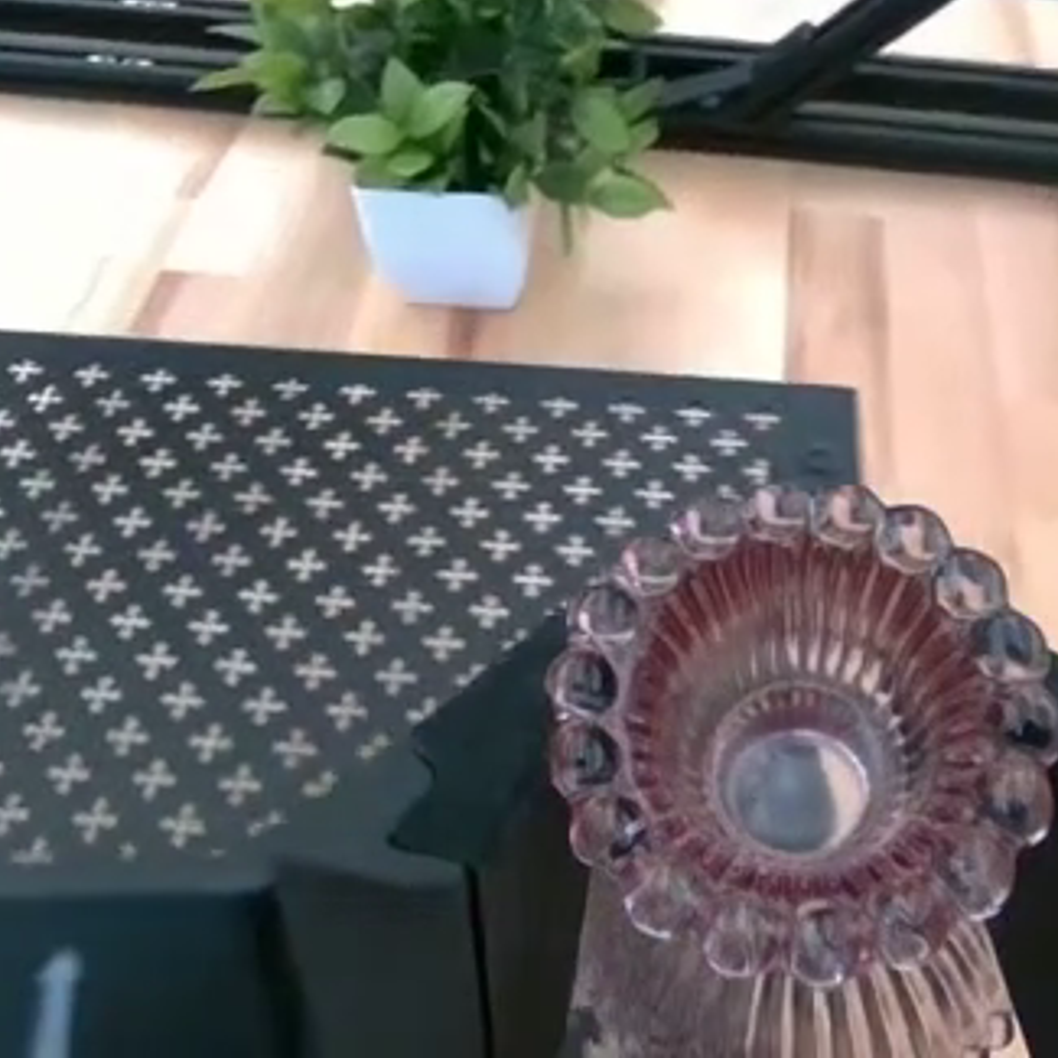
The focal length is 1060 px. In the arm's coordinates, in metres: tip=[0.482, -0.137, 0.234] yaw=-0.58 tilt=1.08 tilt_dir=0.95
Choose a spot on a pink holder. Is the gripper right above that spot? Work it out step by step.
Pink holder: at (805, 740)
Spot straight below the gripper: (776, 666)
Offset right in the image ≈ 0.000 m
Offset up in the image ≈ -0.016 m
Image right, in the arm's axes = (cos(yaw), sin(yaw)) = (cos(-0.58), sin(-0.58)) = (0.836, -0.548)
Image up, in the arm's axes = (-sin(yaw), cos(yaw)) = (0.548, 0.836)
Move = offset right × image right + offset up × image up = 0.000 × (0.836, -0.548) + (-0.016) × (0.548, 0.836) = (-0.009, -0.013) m
Goal = tip + move = (0.482, -0.137) + (-0.009, -0.013) = (0.473, -0.150) m
Distance to move = √((-0.009)² + (-0.013)²) = 0.016 m
Lined up (within 0.02 m)? 0.016 < 0.02, so yes
